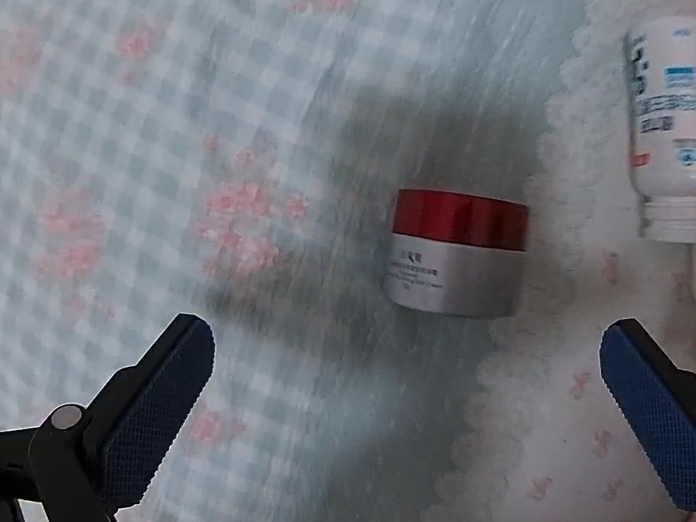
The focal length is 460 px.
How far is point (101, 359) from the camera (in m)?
0.156
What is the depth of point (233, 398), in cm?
16.4
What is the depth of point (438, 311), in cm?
14.6
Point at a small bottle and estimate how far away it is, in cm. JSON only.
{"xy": [680, 168], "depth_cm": 17.5}
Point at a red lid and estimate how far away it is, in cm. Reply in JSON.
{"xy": [444, 216], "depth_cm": 14.9}
